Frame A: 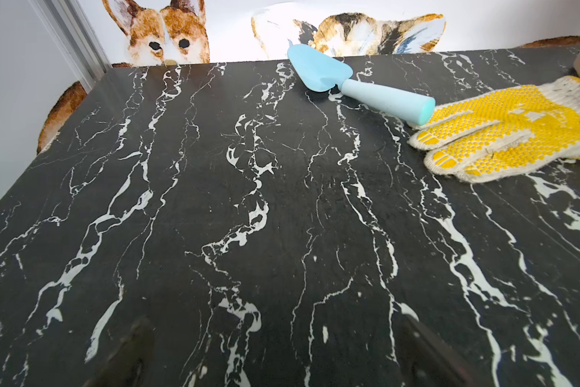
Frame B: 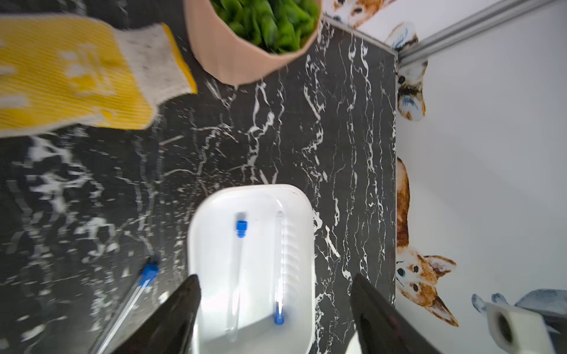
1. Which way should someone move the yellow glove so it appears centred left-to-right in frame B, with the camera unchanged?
Right
